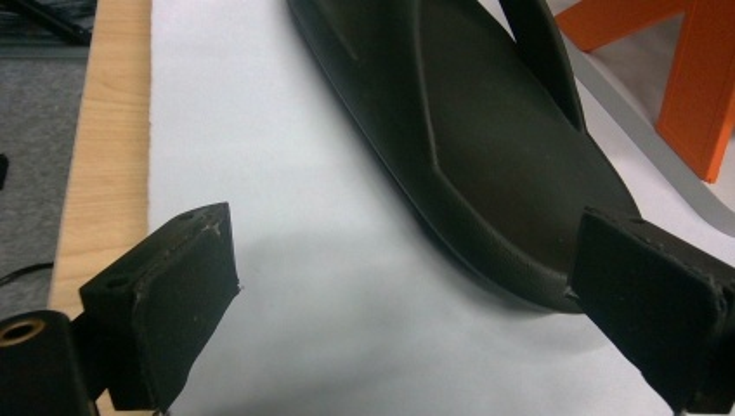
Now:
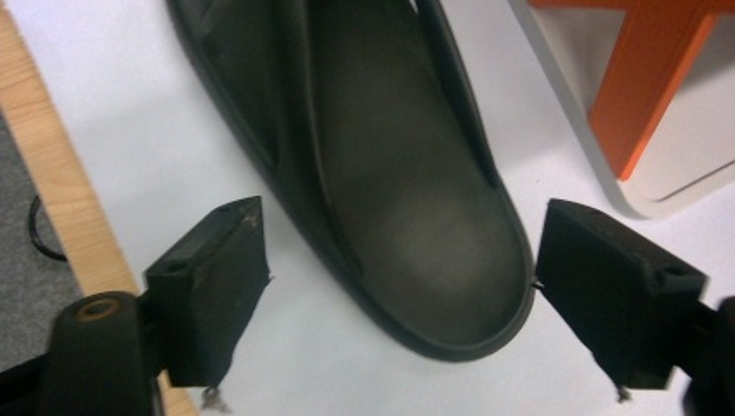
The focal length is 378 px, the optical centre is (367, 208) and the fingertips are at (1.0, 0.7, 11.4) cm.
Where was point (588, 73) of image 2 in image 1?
[643, 102]
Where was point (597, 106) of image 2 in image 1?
[663, 115]
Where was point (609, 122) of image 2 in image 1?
[681, 125]
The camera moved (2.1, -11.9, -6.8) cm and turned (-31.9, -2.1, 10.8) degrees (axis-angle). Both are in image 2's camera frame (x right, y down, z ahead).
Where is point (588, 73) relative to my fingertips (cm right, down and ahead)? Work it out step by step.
Same point in image 1: (643, 102)
Lens distortion: small
With the camera's turn undone = (643, 102) rotated by (31.9, 2.1, -10.8) degrees = (750, -314)
Shift in y = -314 − 73 = -387 px
Pixels from centre = -314 − 208 = -522 px
Depth = (focal length × move down − pixels from centre × move ahead) / shift = (378 × (-11.9) − (-522) × (-6.8)) / (-387) = (-4498.2 − 3549.6) / (-387) = -8047.8 / (-387) = 20.8 cm
Right of the camera ≈ 12.3 cm
Down from the camera ≈ -7.5 cm
Offset = (right, down, depth) − fingertips = (12.3, -7.5, 20.8) − (1.0, 0.7, 11.4) = (11.3, -8.2, 9.4) cm
Would the fingertips close on that exact spot? no
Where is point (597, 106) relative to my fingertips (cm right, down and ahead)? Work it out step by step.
Same point in image 1: (663, 115)
Lens distortion: small
With the camera's turn undone = (663, 115) rotated by (31.9, 2.1, -10.8) degrees = (776, -292)
Shift in y = -292 − 106 = -398 px
Pixels from centre = -292 − 208 = -500 px
Depth = (focal length × move down − pixels from centre × move ahead) / shift = (378 × (-11.9) − (-500) × (-6.8)) / (-398) = (-4498.2 − 3400) / (-398) = -7898.2 / (-398) = 19.8 cm
Right of the camera ≈ 12.2 cm
Down from the camera ≈ -5.4 cm
Offset = (right, down, depth) − fingertips = (12.2, -5.4, 19.8) − (1.0, 0.7, 11.4) = (11.2, -6.1, 8.4) cm
Would the fingertips close on that exact spot? no
